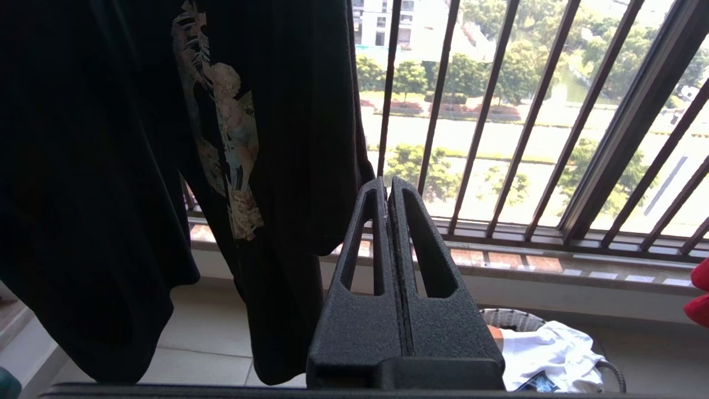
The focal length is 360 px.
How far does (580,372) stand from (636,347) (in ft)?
2.306

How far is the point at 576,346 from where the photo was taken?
0.896m

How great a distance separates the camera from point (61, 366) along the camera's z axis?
106.1 centimetres

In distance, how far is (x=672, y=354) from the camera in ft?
4.189

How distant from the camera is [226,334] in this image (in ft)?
4.403

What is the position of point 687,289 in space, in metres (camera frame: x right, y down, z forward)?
(1.128, 0.293, 1.193)

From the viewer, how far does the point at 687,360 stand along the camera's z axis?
4.136 ft

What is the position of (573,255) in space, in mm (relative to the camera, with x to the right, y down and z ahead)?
(798, 190, 1288)

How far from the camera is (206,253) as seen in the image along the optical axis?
133.1 centimetres

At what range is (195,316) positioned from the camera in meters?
1.391

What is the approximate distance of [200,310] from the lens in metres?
1.410

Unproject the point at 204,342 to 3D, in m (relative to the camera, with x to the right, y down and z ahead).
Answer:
(-0.542, 0.514, 1.320)

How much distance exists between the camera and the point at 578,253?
1288mm
